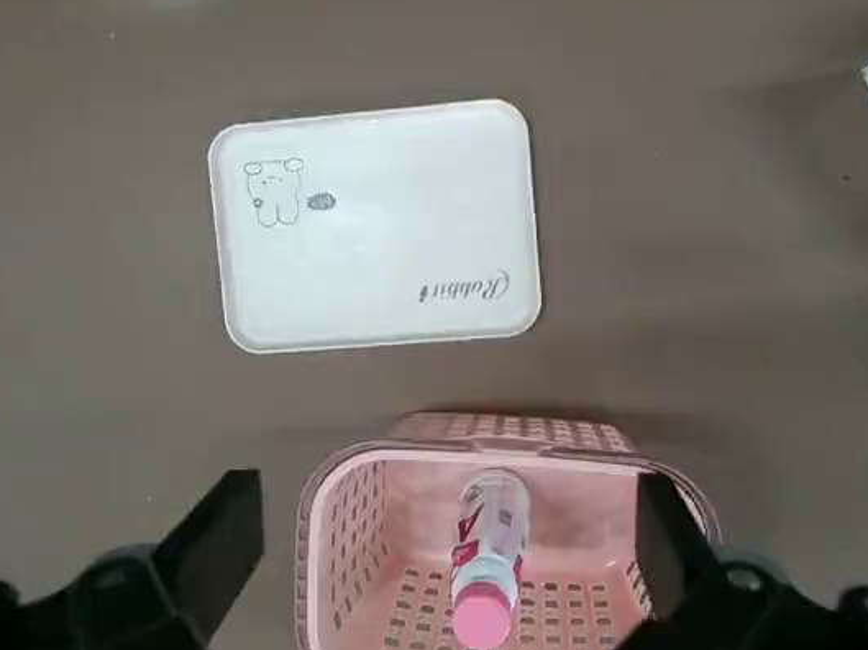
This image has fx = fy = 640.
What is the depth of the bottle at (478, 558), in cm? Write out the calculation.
Real span ≈ 5.3 cm
Endpoints: (452, 554), (521, 565)
Span in the image = sqrt((521 - 452)^2 + (565 - 554)^2) = 70 px
Depth = focal length * real span / span in the image = 640 * 5.3 / 70 = 48.5 cm
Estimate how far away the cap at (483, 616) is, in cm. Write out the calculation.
Real span ≈ 3.9 cm
Endpoints: (452, 616), (511, 616)
Span in the image = 511 - 452 = 59 px
Depth = focal length * real span / span in the image = 640 * 3.9 / 59 = 42.3 cm
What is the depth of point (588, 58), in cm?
59.0
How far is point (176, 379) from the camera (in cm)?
63.8
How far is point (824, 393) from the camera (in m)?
0.595
